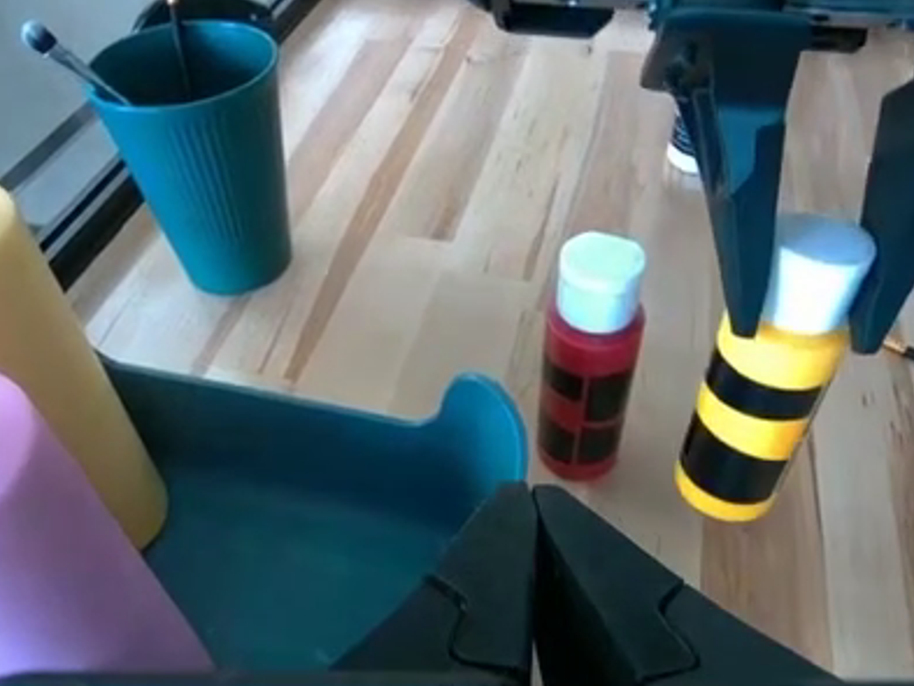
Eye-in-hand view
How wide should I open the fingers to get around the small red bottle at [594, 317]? About 30 mm.
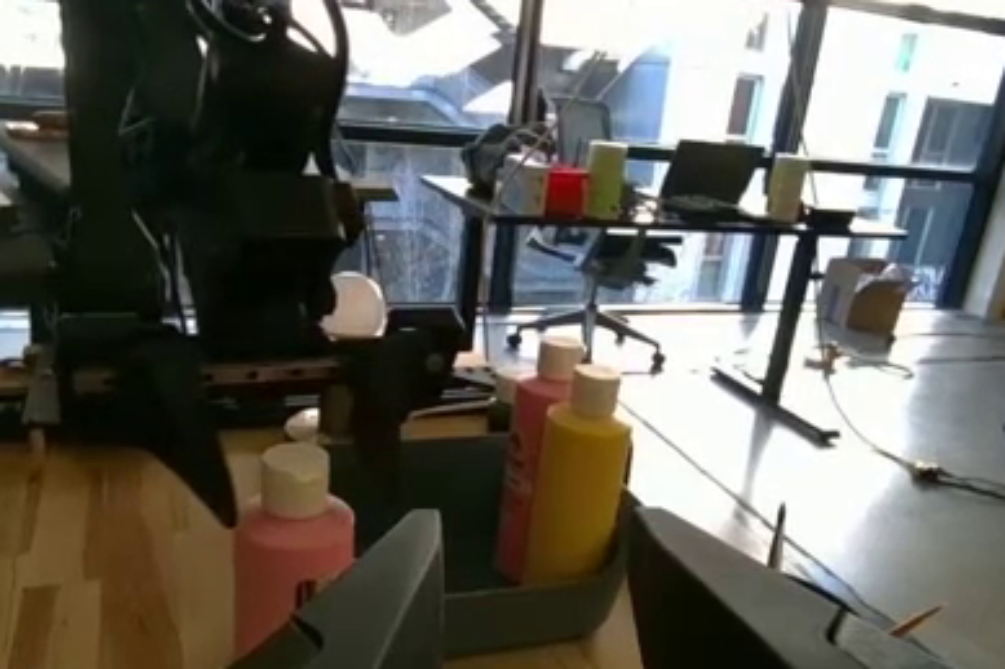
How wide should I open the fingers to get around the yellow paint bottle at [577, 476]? About 51 mm.
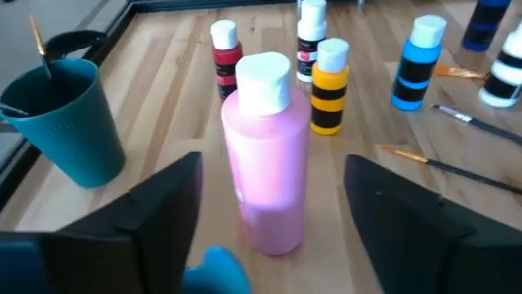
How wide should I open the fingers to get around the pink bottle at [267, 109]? About 46 mm.
